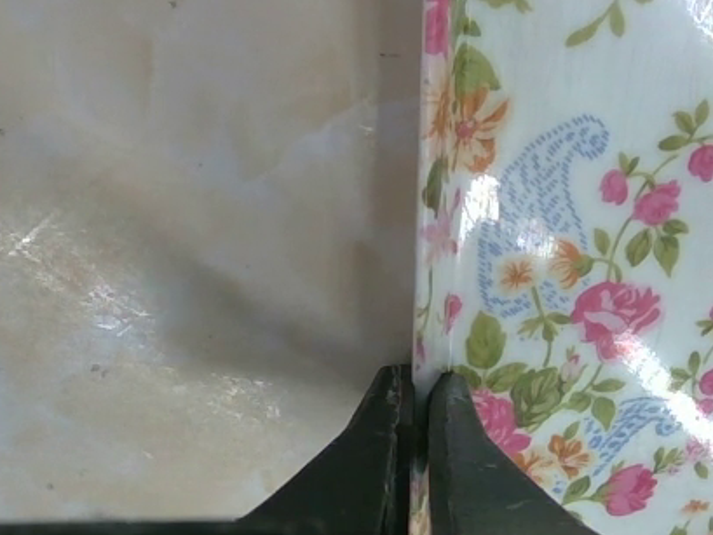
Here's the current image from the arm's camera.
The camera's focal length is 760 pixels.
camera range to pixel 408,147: 13 cm
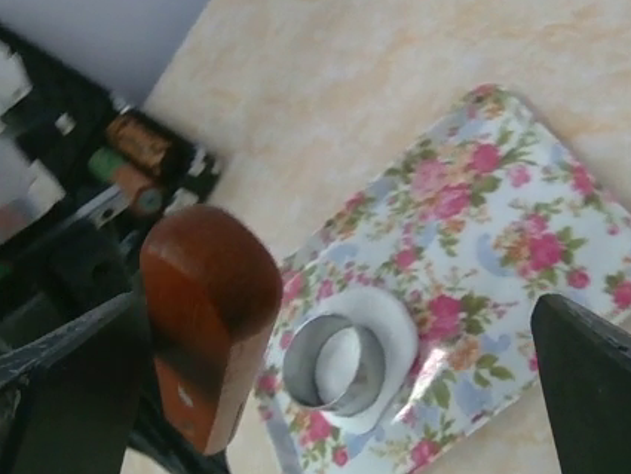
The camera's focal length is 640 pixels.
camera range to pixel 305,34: 68 cm
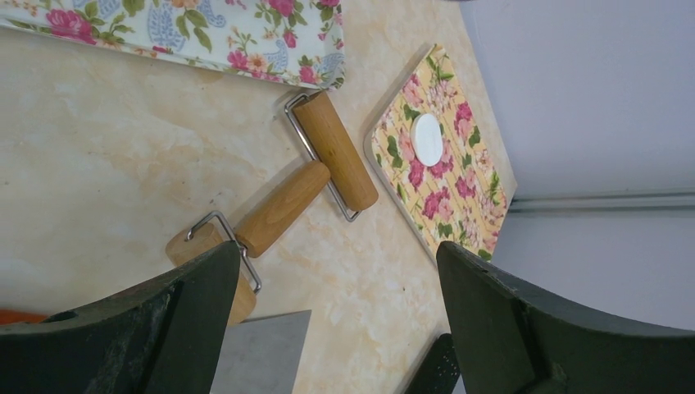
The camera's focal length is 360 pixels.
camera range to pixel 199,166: 23 cm
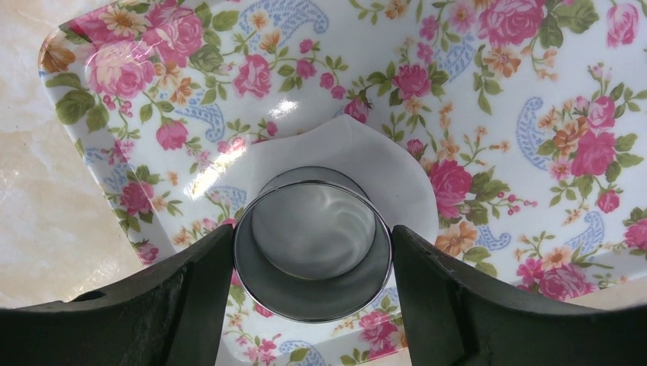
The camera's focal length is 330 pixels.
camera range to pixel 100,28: 14 cm
